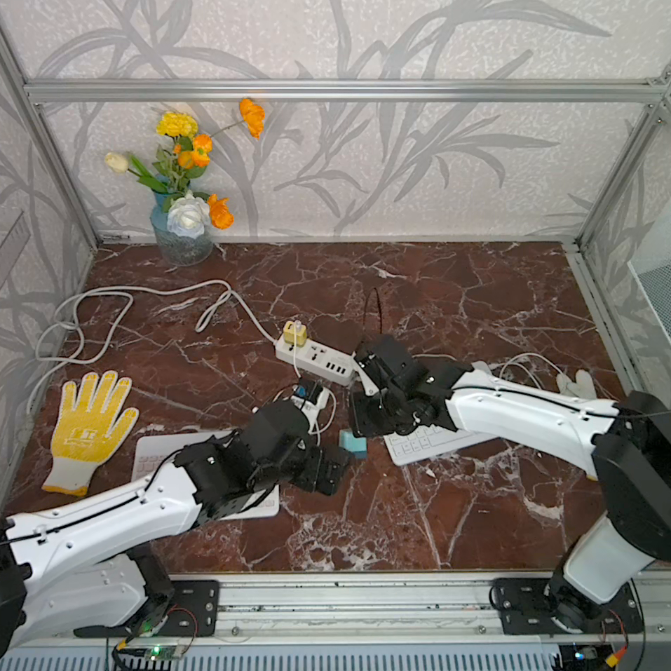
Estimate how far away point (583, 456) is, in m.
0.488
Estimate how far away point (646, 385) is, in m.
1.040
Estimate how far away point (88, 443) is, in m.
0.910
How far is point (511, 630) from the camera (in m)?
0.731
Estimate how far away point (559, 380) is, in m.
0.995
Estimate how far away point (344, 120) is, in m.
1.037
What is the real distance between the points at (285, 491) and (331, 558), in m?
0.125
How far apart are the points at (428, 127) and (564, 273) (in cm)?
46.3
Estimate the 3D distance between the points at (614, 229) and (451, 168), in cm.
40.2
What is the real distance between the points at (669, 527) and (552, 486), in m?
0.456
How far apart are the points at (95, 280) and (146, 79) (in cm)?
46.4
